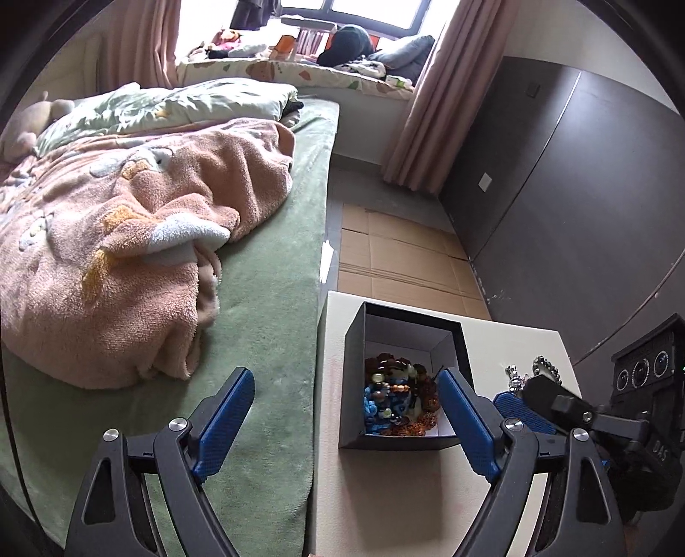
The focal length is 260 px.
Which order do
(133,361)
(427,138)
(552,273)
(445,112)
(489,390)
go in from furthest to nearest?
(427,138) → (445,112) → (552,273) → (489,390) → (133,361)

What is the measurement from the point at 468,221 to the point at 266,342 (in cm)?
140.8

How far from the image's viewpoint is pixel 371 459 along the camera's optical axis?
0.196 metres

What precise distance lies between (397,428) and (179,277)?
0.231 m

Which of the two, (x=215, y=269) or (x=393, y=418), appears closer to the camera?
(x=393, y=418)

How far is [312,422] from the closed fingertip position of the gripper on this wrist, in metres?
0.117

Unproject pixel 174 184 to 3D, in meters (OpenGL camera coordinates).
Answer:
(-0.212, 0.142, -0.257)

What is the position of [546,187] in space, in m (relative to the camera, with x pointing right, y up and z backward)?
(0.808, 0.444, -0.752)

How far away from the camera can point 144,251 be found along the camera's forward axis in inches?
6.80

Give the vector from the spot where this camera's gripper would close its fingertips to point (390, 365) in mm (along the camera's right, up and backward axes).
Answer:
(41, -25, -94)

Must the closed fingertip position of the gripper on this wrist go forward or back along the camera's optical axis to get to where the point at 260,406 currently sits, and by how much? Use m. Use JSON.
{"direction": "forward", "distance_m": 0.072}

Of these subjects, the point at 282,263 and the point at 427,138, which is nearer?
the point at 282,263

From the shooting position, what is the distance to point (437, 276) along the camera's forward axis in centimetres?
112.5

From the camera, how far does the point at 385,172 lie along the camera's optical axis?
1.498 meters

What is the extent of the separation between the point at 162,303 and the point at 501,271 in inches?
47.18

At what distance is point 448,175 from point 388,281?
109.1cm

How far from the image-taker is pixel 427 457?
207mm

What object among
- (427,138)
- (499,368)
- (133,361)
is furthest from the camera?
(427,138)

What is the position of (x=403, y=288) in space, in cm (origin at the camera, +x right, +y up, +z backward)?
(23.0, 3.5, -101.4)

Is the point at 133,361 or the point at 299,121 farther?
the point at 299,121

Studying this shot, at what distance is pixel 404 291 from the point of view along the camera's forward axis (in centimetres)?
100.4

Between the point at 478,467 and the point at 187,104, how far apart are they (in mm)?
850

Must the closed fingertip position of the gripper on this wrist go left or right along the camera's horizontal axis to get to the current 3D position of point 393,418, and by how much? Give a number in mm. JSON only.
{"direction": "right", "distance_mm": 41}

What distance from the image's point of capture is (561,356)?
0.341 m

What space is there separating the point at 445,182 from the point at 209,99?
156.5 cm

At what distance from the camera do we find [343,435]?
191mm

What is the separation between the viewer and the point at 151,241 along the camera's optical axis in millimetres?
176
